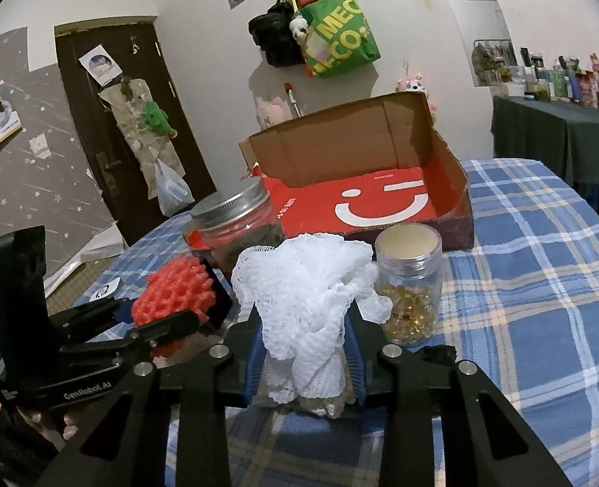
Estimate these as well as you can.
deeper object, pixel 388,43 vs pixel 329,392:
Pixel 388,43.
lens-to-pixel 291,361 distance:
3.7in.
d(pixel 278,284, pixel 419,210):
9.9in.
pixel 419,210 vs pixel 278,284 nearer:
Pixel 278,284.
